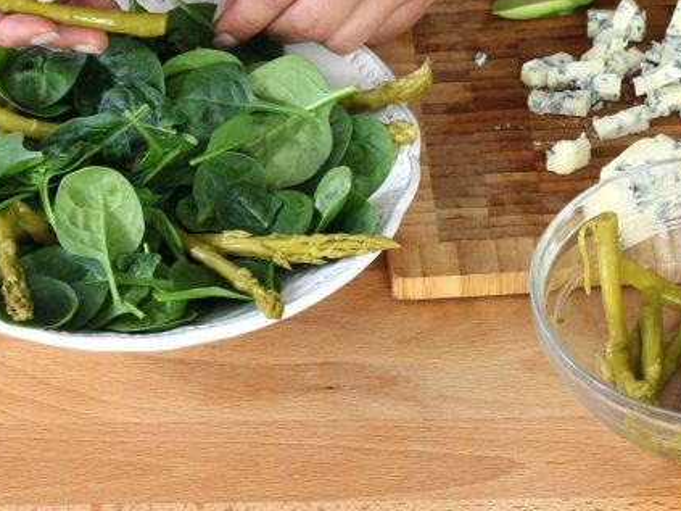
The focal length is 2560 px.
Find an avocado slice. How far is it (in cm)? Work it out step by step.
Position in the image: (530, 5)
Opposite edges: (491, 5), (577, 5)
Span in pixels = 577 - 491 = 86 px
Actual span ≈ 4.5 cm
Depth = focal length × actual span / span in pixels = 2560 × 4.5 / 86 = 134.0 cm
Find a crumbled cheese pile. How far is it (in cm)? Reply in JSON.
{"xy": [659, 83], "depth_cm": 129.3}
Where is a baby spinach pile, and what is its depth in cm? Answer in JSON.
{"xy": [145, 173], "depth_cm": 116.0}
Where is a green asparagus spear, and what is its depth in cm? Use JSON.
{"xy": [41, 8], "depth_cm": 119.4}
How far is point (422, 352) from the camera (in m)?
1.155
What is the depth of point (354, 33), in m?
1.260
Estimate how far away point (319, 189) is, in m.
1.149
